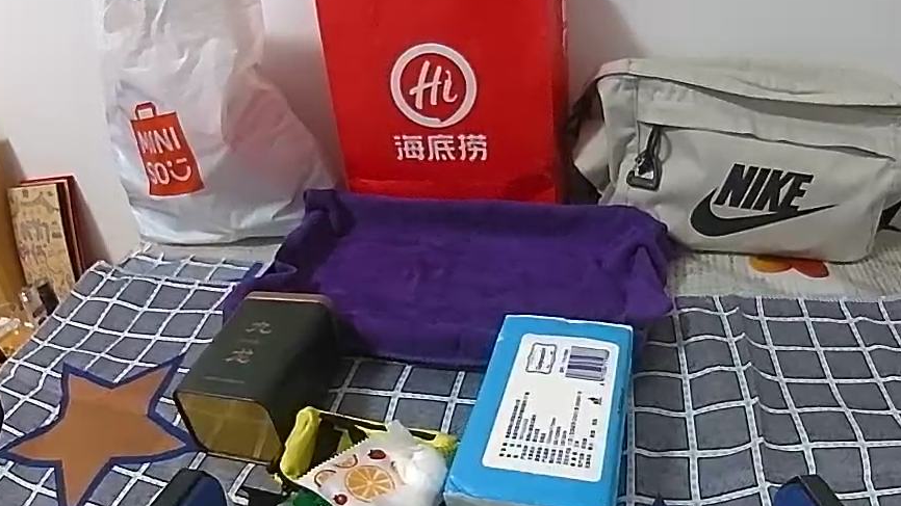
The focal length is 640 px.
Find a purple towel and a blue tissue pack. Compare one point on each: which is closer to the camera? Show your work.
Purple towel: pixel (420, 282), depth ~ 58.3 cm
Blue tissue pack: pixel (536, 464), depth ~ 33.3 cm
Comparison: 33.3 < 58.3
Closer: blue tissue pack
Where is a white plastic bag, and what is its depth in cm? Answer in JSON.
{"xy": [217, 159], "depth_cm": 57.8}
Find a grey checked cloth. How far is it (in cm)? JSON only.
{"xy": [900, 399], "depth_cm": 42.0}
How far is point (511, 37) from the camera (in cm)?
55.2
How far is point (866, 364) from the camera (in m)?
0.459
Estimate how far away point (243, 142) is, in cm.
58.4
